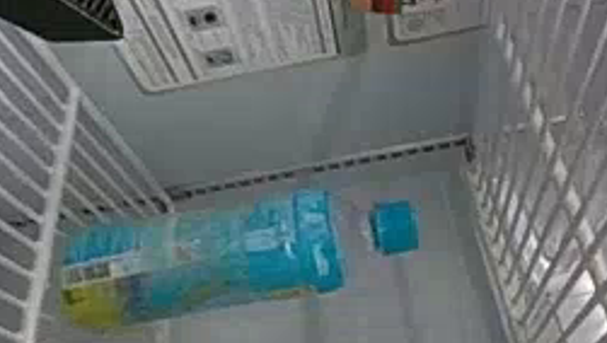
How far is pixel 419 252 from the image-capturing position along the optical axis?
0.456 meters

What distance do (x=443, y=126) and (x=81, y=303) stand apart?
1.013 ft

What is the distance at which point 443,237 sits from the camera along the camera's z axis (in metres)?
0.458

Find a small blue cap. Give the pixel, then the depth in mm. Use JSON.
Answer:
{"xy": [397, 228], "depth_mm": 287}

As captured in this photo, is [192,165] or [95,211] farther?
[192,165]

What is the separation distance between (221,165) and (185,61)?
0.123 meters

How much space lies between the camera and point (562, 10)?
226 millimetres

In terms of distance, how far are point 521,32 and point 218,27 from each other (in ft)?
0.600

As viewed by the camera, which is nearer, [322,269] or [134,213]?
[322,269]

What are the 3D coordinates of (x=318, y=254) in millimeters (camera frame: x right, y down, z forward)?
(8, 44, 277)

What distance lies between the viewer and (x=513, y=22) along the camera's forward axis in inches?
11.63

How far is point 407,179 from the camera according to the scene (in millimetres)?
490

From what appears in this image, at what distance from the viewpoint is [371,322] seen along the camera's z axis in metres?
0.436

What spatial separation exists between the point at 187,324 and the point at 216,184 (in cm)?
12.8

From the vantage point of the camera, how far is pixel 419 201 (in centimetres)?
47.8

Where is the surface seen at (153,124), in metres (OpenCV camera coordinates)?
(-0.117, -0.036, 0.414)

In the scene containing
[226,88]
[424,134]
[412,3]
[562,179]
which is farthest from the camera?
[424,134]

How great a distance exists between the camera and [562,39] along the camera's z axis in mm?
237
